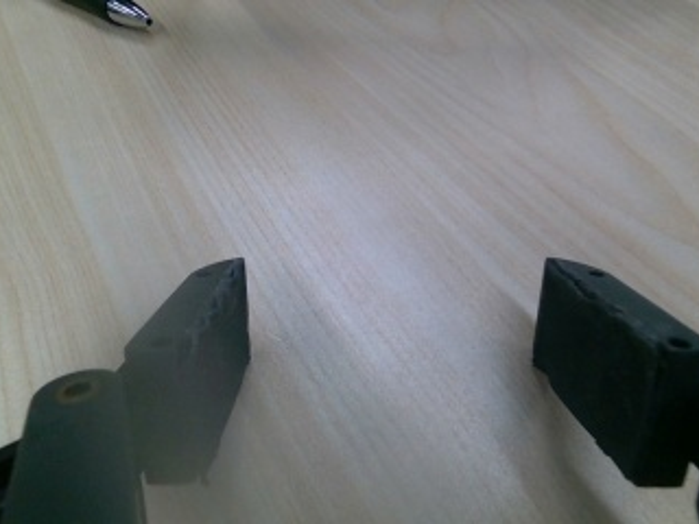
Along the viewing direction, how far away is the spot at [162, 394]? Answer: I'd estimate 6.5 cm.
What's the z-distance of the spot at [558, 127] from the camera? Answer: The depth is 14.5 cm.
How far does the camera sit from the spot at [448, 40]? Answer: Roughly 16.7 cm.
